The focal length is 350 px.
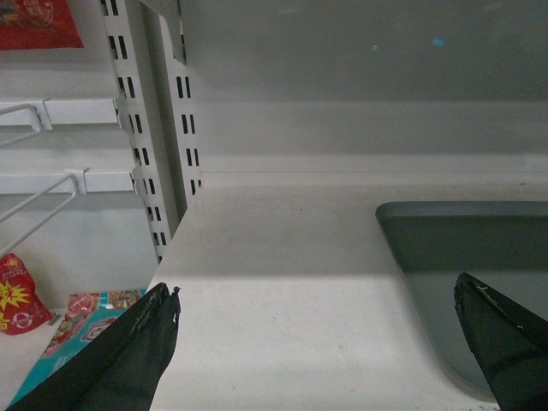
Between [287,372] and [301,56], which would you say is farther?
[301,56]

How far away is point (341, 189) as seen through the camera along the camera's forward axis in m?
0.507

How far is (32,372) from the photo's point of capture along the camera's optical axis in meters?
0.499

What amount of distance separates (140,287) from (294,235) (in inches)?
13.73

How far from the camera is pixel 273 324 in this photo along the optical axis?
288 millimetres

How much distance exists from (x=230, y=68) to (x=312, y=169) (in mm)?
178

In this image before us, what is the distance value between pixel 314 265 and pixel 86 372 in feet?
0.989

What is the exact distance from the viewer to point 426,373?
0.800ft

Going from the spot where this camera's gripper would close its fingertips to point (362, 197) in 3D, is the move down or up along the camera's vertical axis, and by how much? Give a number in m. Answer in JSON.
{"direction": "up", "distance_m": 0.042}

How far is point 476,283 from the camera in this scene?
0.092m

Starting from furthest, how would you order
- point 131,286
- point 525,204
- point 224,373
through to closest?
point 131,286
point 525,204
point 224,373

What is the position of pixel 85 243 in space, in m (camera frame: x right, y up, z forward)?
(-0.318, -0.053, 0.567)

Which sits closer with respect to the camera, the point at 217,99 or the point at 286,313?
the point at 286,313

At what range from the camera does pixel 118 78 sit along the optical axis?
0.453 metres

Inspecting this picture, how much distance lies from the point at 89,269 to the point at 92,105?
0.954 ft

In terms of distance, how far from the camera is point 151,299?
0.285 feet

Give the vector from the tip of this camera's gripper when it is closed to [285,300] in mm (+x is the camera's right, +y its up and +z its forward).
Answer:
(-3, -59, 213)

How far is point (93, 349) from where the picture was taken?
72mm

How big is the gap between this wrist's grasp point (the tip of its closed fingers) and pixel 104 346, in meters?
0.054

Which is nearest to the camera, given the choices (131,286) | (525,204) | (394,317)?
(394,317)

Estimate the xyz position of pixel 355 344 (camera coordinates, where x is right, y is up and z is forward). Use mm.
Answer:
(60, -104, 268)

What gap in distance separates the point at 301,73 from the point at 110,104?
251mm

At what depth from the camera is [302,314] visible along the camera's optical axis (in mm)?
298

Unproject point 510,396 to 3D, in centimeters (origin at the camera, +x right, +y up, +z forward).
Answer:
(5.5, -4.4, 8.1)

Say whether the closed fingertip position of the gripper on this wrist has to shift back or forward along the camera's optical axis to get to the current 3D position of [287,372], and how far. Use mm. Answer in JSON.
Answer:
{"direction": "forward", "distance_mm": 149}

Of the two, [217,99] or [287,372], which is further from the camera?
[217,99]

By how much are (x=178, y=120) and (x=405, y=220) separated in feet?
1.076
